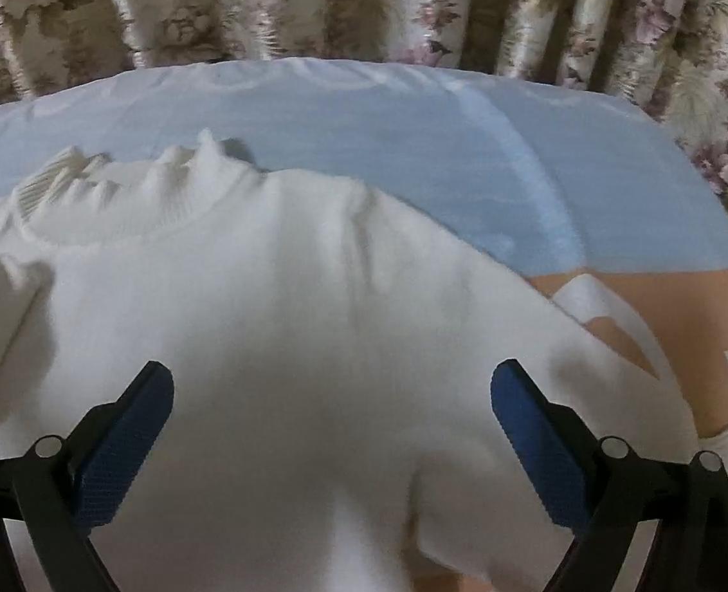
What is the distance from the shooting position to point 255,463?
141 mm

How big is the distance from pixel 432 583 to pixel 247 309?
0.14m

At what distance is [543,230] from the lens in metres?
0.22

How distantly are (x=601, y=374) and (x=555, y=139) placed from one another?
7.57 inches

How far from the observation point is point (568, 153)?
0.869 ft

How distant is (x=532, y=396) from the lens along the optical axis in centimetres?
9.3

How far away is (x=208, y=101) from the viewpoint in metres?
0.28

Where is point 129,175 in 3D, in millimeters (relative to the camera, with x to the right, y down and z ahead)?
(-157, -78, 224)

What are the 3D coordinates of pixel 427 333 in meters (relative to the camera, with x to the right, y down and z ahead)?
(0.028, 0.017, 0.176)

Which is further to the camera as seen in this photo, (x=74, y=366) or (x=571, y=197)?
(x=571, y=197)

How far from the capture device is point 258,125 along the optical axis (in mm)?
264

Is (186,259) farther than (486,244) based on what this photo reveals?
No

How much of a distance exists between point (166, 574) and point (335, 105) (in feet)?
1.02

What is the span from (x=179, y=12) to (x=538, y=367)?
0.63 m

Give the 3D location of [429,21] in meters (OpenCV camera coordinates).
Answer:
(0.090, -0.336, 0.404)

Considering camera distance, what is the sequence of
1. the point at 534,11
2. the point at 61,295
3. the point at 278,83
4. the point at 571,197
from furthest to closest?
the point at 534,11 > the point at 278,83 > the point at 571,197 > the point at 61,295

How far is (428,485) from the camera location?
0.478 feet

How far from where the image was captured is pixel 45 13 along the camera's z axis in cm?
33.8

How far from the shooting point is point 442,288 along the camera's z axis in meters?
0.19

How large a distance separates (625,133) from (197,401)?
1.336 ft

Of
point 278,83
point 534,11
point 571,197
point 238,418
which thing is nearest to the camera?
point 238,418

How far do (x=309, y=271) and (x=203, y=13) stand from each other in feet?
1.78

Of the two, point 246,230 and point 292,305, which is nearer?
point 292,305
